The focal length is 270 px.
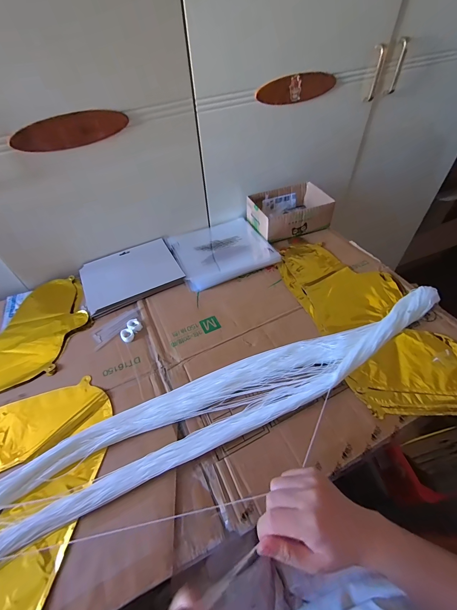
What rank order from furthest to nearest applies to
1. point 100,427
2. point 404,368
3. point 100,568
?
point 404,368 → point 100,427 → point 100,568

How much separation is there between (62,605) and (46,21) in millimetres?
903

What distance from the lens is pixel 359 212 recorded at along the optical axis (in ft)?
4.238

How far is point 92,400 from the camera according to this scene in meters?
0.434

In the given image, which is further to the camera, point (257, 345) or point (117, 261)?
point (117, 261)

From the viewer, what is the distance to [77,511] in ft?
1.096

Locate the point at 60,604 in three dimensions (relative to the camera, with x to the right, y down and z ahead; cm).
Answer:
(-18.1, 32.2, 29.4)

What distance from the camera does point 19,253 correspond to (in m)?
0.569

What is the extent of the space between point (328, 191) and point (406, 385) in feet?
2.078

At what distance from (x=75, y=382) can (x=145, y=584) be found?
28.9 cm

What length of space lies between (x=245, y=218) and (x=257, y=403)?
1.694 ft

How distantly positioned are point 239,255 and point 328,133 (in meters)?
0.438

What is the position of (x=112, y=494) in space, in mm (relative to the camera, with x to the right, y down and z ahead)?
(-146, 239, 344)

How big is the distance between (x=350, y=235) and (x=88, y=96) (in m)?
1.223

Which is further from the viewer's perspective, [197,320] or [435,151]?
[435,151]

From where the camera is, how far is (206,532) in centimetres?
33.1

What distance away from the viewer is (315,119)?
721mm

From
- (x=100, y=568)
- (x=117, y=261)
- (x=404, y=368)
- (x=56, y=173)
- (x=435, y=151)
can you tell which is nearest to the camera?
(x=100, y=568)

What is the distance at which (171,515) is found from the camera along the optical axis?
0.338 m

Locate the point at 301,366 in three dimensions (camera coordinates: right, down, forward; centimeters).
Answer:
(11.8, 10.1, 44.8)

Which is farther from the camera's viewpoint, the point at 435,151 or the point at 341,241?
the point at 435,151

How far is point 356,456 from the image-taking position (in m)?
0.377

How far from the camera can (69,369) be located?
477 mm
